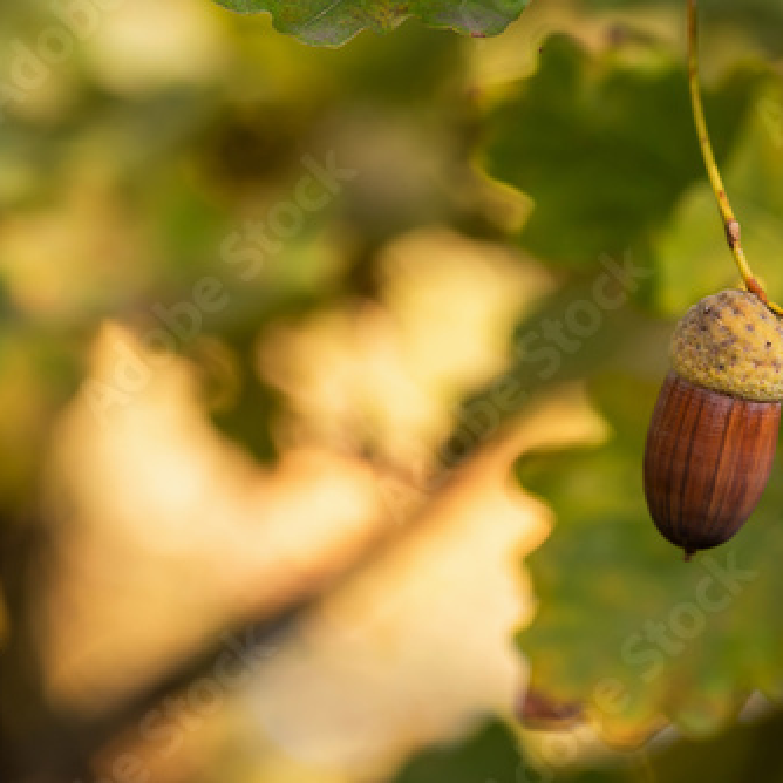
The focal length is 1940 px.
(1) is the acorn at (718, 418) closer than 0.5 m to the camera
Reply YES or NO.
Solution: YES
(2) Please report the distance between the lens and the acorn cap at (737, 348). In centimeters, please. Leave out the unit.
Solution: 23.3
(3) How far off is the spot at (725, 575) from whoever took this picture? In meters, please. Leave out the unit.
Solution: 0.304
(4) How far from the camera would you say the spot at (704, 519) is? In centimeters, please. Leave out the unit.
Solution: 22.6
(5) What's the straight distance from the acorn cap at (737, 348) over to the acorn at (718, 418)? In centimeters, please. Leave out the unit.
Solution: 1.0
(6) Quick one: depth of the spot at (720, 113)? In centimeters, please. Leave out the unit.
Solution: 29.7
